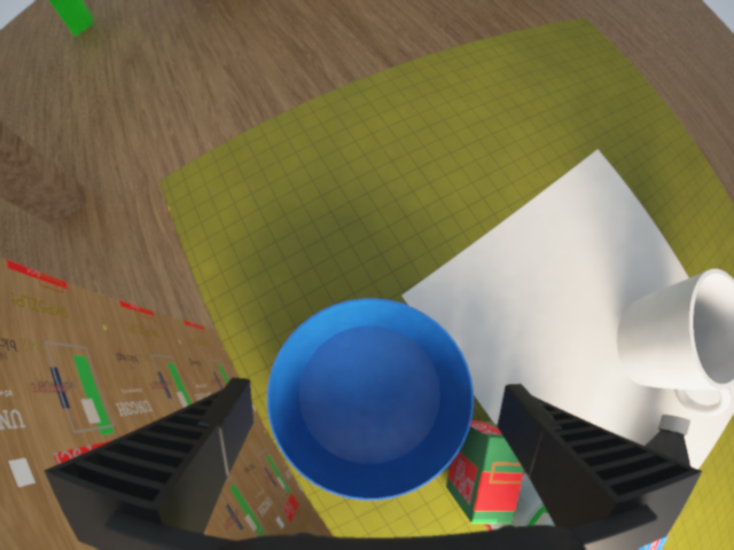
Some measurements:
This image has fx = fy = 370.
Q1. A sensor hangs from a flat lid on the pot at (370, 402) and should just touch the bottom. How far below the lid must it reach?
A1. around 0.05 meters

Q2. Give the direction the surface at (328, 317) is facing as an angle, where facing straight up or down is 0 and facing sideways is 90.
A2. around 81°

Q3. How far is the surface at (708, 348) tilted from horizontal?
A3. around 87°

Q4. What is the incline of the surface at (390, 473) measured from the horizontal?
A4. around 73°

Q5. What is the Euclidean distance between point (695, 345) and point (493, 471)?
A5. around 0.24 meters

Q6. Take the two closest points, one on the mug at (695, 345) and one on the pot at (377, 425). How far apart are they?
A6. around 0.15 meters

